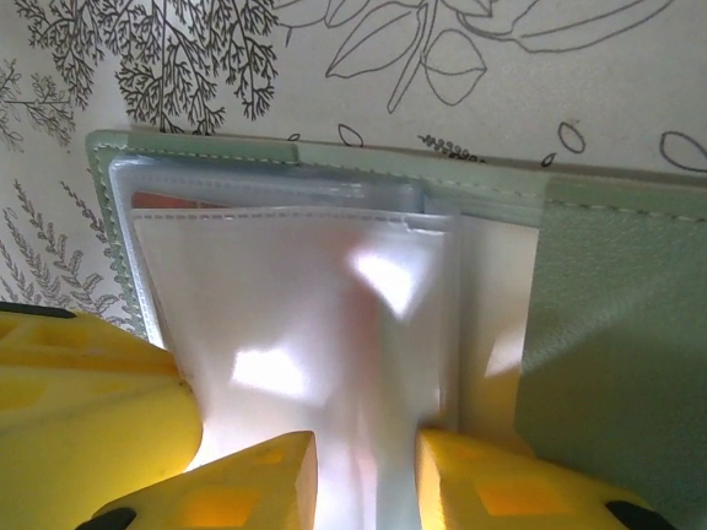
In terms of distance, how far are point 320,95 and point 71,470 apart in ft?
0.238

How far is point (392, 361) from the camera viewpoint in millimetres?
82

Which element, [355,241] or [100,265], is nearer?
[355,241]

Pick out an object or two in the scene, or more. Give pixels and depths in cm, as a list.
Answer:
- card holder (630, 320): 6.3 cm

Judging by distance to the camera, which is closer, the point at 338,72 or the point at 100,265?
the point at 338,72

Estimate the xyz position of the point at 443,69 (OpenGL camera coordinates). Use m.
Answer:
(0.013, 0.028, -0.068)

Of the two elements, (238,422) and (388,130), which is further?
(238,422)

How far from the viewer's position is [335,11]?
7.4 cm

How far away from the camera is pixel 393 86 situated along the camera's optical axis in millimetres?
73

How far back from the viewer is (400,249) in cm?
7.3

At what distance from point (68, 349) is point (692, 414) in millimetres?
107

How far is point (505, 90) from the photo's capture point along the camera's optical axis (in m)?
0.065

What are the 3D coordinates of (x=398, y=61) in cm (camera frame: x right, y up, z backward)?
(0.7, 3.0, -7.2)

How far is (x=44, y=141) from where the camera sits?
5.29 inches

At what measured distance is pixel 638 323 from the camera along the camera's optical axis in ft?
0.206

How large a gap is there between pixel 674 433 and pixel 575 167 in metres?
0.040

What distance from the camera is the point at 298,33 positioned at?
7.9cm
